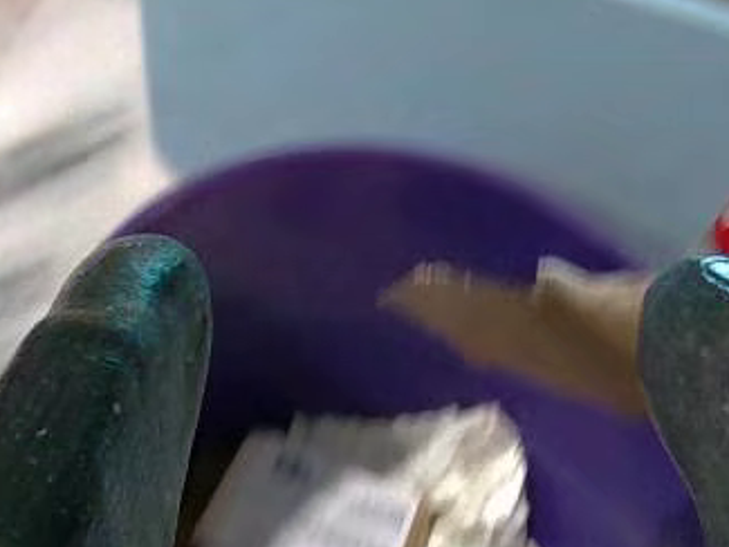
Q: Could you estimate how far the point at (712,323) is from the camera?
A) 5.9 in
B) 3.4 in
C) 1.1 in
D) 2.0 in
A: B)
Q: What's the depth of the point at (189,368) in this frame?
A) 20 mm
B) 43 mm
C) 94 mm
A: C)
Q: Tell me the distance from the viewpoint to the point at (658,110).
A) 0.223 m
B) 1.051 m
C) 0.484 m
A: C)
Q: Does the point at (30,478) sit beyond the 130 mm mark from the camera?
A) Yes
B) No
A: B)
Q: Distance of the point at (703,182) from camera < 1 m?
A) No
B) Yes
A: B)
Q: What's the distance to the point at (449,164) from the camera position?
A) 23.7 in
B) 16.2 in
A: B)
